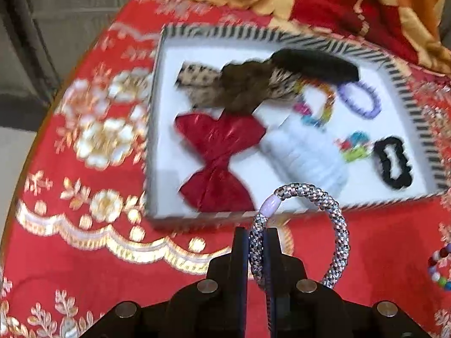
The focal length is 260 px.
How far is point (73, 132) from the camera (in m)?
0.216
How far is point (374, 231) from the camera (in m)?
0.250
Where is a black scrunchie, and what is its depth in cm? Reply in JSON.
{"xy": [404, 181], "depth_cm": 27.2}
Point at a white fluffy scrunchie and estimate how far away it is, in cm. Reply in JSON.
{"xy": [302, 154], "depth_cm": 22.1}
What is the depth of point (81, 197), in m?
0.199
